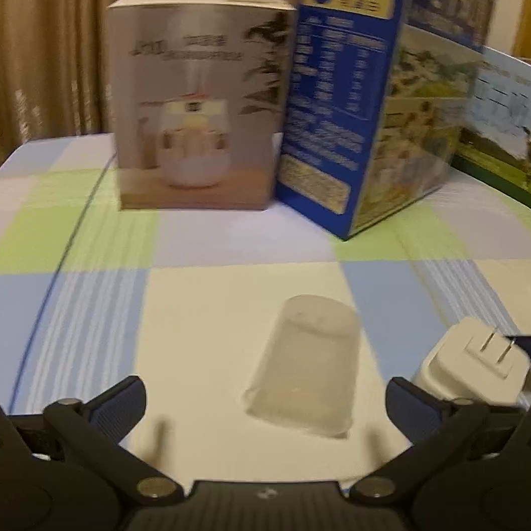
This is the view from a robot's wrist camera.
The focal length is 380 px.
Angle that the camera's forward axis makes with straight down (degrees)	50
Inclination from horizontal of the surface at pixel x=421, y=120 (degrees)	90
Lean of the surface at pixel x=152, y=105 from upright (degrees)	0
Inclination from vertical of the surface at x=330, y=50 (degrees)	0
